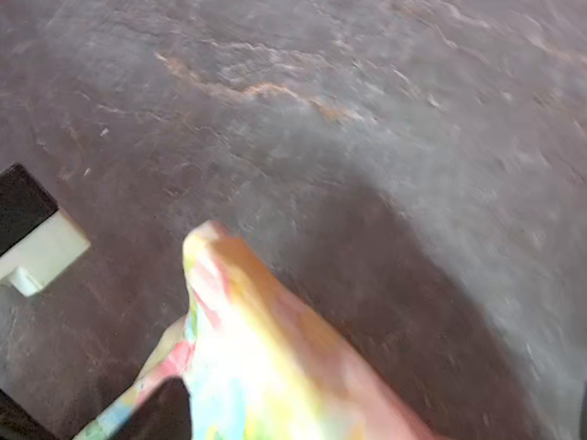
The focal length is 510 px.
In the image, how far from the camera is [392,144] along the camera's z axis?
299mm

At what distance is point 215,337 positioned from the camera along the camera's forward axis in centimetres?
22.1

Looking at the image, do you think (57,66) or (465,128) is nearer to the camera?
(465,128)

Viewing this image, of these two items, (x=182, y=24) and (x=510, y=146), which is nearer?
(x=510, y=146)

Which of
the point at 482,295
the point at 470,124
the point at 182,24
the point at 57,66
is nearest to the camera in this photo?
the point at 482,295

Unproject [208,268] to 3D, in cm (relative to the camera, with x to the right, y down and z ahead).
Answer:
(-3.1, 1.6, 21.0)

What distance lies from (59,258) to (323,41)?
205 millimetres

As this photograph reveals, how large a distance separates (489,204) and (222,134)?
18.2 cm

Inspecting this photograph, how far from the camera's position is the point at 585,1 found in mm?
279

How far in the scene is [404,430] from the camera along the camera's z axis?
0.597 ft

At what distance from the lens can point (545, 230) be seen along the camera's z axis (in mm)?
247

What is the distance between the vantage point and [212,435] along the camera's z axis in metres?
0.231

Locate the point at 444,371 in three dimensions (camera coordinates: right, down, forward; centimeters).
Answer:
(7.2, 6.5, 24.7)

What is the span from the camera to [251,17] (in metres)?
0.386

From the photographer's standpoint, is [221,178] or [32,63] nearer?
[221,178]

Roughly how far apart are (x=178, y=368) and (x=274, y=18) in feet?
0.774

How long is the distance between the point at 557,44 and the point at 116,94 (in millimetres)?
322

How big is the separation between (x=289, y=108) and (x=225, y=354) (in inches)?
6.71

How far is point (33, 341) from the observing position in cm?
34.9

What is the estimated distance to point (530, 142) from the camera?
264 mm

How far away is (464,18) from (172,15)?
0.794 feet

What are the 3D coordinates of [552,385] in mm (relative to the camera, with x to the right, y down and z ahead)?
(116, 68, 226)

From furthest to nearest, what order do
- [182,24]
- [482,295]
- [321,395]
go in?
[182,24] → [482,295] → [321,395]
